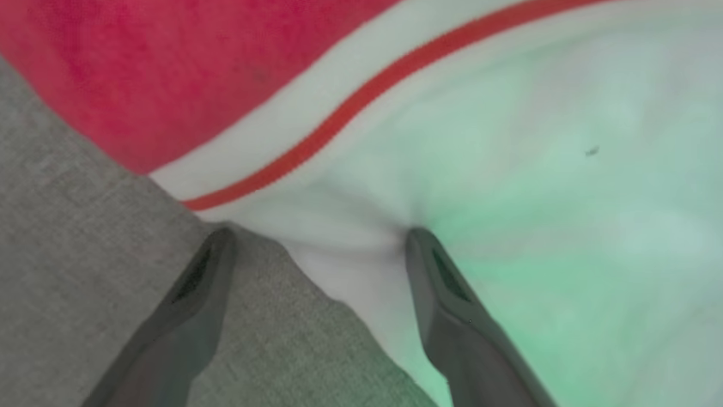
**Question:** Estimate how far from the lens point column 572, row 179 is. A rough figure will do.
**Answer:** 10 centimetres

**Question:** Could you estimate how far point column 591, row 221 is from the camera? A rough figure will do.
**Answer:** 11 centimetres

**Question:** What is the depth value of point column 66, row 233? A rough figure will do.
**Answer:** 10 centimetres

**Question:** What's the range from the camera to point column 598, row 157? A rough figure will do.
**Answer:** 10 centimetres

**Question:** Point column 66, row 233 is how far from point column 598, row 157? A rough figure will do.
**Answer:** 13 centimetres

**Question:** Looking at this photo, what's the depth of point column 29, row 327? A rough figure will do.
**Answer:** 10 centimetres

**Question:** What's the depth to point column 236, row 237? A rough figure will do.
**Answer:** 11 centimetres

